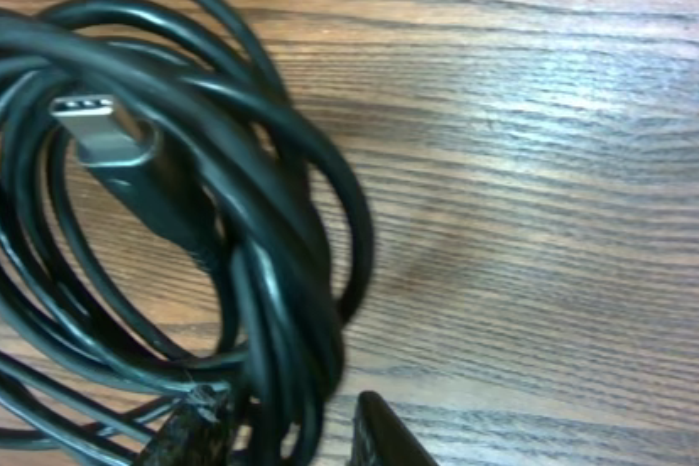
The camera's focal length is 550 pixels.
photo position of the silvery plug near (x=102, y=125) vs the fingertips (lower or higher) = Higher.
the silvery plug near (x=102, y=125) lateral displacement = Left by 1.1 inches.
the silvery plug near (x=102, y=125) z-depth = 3.0 inches.
